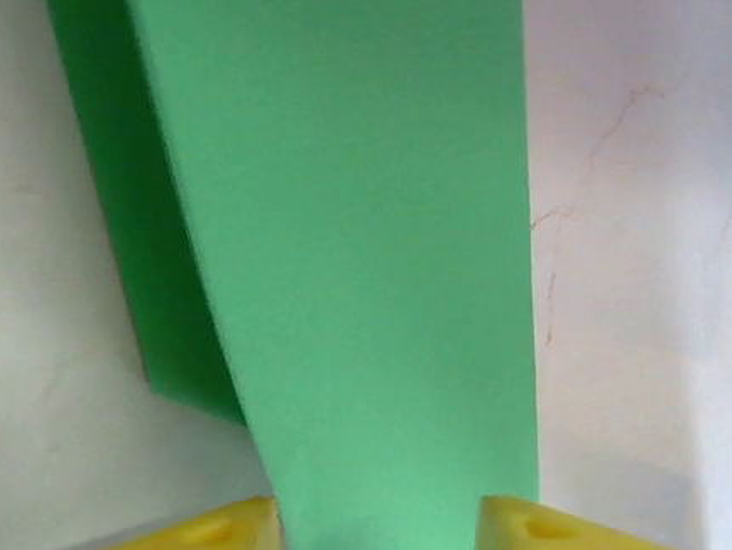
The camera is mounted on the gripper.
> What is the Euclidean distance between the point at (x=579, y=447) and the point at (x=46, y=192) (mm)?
The point at (x=579, y=447) and the point at (x=46, y=192) sit about 178 mm from each other.
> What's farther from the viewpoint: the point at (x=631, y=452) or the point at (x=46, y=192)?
Of the point at (x=631, y=452) and the point at (x=46, y=192), the one with the larger depth is the point at (x=631, y=452).
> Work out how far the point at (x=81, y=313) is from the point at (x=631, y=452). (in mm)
The point at (x=81, y=313) and the point at (x=631, y=452) are 209 mm apart.
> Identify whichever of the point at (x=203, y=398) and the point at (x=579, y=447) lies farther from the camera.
Between the point at (x=579, y=447) and the point at (x=203, y=398), the one that lies farther from the camera is the point at (x=579, y=447).
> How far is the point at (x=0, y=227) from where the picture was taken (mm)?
The camera is separated from the point at (x=0, y=227) by 86 mm.
